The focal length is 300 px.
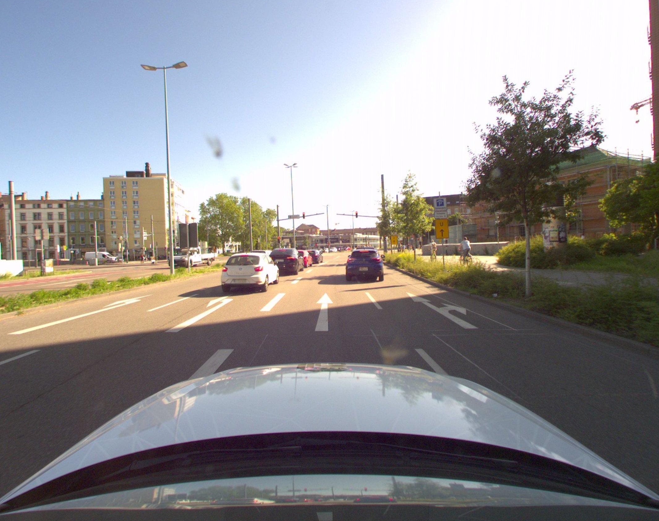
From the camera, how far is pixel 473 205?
8927 mm

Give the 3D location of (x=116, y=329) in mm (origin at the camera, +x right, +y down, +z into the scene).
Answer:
(-4246, 1352, 5858)

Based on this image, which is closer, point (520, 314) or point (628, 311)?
point (628, 311)

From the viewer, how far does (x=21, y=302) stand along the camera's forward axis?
797 centimetres

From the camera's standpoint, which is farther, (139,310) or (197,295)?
(197,295)

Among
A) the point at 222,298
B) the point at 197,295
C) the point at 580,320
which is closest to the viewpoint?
the point at 580,320

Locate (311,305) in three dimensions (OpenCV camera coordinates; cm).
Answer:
(-52, 122, 834)

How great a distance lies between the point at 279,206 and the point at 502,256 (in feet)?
89.9

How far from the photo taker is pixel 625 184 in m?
22.7

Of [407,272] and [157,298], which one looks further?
[407,272]

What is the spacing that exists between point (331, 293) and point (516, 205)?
610 centimetres

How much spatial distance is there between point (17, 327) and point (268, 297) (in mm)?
5806

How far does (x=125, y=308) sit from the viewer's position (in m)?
8.01

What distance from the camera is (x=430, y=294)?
1006 cm

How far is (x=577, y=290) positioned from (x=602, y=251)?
61.3 feet

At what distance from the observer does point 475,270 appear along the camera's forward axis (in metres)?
10.4

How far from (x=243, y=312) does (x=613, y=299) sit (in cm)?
741

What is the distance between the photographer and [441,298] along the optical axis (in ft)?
30.2

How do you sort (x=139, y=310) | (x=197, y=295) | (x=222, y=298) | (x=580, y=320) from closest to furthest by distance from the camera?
(x=580, y=320) < (x=139, y=310) < (x=222, y=298) < (x=197, y=295)

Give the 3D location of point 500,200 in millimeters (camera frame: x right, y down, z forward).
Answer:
(4443, -1550, 7985)

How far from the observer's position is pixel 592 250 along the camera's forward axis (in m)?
16.6

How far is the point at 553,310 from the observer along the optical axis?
6.70m

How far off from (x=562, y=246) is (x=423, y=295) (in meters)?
10.1
